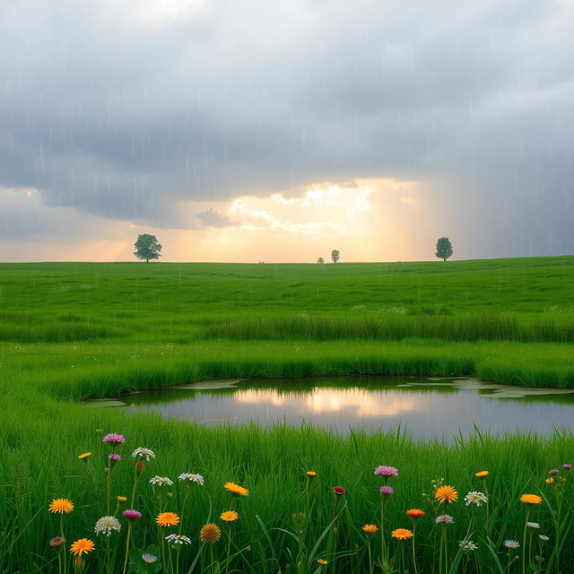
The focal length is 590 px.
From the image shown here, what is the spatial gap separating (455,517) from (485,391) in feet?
24.8

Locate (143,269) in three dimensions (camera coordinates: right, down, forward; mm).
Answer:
(-17414, -2129, 71438)

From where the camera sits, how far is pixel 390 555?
3.12 meters

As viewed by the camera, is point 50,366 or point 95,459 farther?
point 50,366

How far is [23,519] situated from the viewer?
3.04m

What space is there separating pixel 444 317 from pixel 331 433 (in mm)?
11637

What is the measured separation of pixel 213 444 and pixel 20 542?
2392 mm

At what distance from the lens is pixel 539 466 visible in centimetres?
464

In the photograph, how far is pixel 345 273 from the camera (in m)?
64.4

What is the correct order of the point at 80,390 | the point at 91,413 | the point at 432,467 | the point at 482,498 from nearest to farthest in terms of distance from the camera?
the point at 482,498
the point at 432,467
the point at 91,413
the point at 80,390

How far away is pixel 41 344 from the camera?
1611cm

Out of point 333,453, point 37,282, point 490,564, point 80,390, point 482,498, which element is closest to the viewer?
point 482,498

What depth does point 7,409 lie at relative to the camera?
24.0ft

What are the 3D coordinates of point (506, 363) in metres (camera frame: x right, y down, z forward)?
(4.27, 1.49, 11.44)

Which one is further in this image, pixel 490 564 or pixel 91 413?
pixel 91 413

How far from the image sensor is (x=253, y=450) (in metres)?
5.20

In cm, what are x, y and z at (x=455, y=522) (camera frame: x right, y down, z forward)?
(91, 127, 317)

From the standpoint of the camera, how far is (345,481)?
11.8 feet

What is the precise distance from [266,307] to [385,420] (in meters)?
23.0

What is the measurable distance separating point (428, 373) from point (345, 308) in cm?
1712

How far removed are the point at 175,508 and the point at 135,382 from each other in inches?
312

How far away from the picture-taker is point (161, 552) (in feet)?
7.62

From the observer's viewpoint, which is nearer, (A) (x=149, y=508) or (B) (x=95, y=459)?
(A) (x=149, y=508)
